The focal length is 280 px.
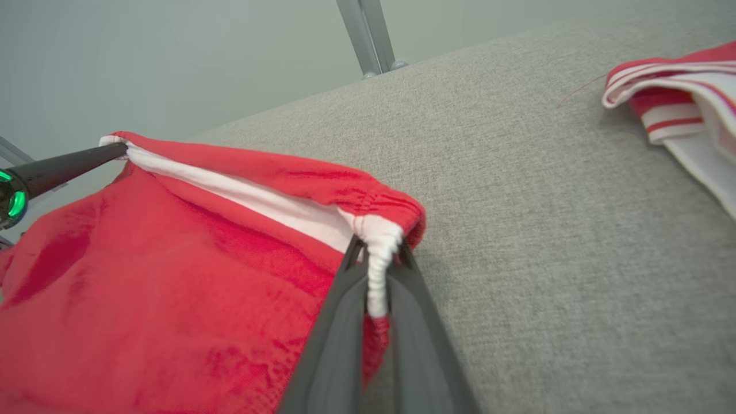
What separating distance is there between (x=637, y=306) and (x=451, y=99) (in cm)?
14.9

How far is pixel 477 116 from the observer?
0.167 m

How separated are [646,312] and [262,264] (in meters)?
0.152

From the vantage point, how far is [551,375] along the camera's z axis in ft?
0.267

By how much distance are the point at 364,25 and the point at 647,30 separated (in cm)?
43.0

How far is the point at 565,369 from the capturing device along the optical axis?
81mm

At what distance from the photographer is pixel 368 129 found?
0.640 feet

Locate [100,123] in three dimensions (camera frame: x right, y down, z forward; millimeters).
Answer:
(-578, -185, 590)

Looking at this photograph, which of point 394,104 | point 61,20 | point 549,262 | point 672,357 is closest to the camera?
point 672,357

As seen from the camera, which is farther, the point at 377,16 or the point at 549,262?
the point at 377,16

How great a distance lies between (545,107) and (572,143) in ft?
0.112

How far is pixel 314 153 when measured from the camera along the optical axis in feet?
0.644

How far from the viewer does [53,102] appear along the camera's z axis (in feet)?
1.809

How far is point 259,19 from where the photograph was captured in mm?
440

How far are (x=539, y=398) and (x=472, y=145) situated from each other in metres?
0.113

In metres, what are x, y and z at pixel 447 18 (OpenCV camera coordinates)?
(0.132, -0.313, 0.458)

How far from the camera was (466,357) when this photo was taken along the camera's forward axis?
91mm

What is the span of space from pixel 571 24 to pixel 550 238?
21.3 centimetres

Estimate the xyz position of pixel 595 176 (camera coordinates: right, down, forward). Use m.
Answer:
(0.096, -0.013, 0.116)

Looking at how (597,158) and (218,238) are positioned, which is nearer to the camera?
(597,158)

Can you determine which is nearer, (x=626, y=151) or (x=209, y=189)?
(x=626, y=151)

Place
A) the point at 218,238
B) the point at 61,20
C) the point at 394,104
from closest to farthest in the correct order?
1. the point at 218,238
2. the point at 394,104
3. the point at 61,20

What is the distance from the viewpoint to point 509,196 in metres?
0.123
